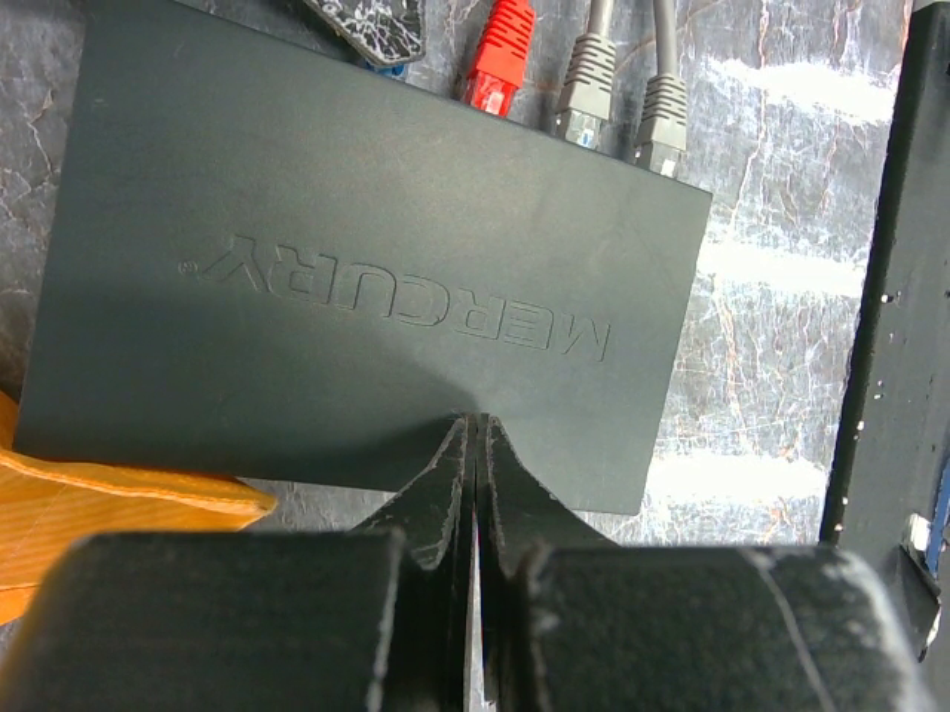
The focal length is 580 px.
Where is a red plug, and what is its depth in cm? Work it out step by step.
Pixel: (496, 74)
Opposite edges: (480, 47), (526, 63)
Span in the image = √((526 − 480)² + (63 − 47)²) = 49 px
Actual span ≈ 1.3 cm
Distance = focal length × actual span / span in the image = 580 × 1.3 / 49 = 15.4 cm
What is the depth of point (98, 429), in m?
0.12
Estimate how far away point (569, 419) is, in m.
0.16
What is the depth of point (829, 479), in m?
0.24
